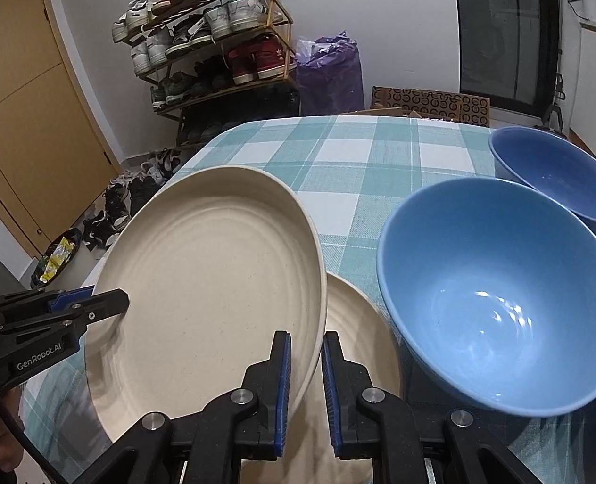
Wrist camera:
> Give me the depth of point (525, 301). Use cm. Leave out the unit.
17.3
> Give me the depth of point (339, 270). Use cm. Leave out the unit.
25.7
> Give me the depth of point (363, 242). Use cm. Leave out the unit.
27.7
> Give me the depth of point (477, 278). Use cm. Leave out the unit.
19.9
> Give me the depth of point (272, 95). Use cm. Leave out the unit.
114.3
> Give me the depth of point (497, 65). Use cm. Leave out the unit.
120.6
